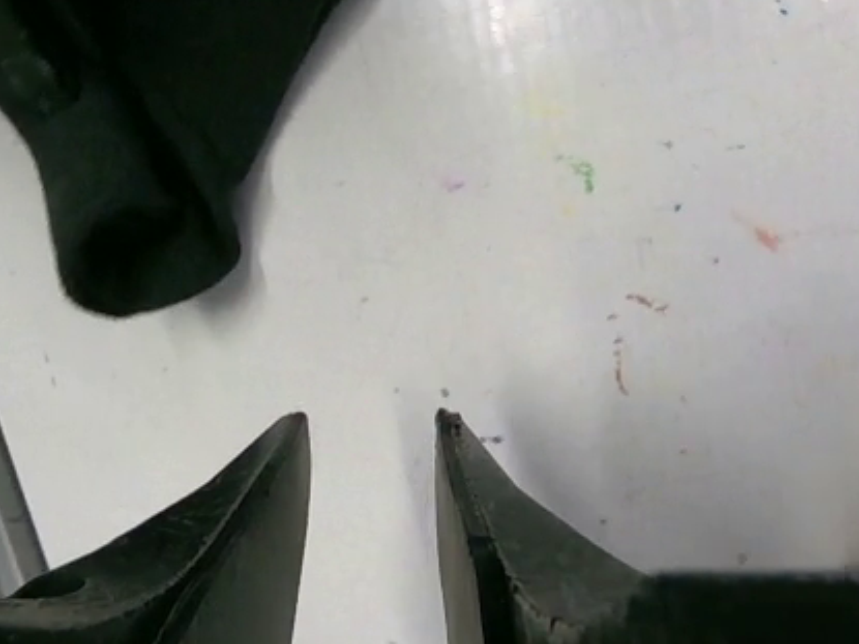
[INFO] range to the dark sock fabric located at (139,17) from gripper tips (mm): 126
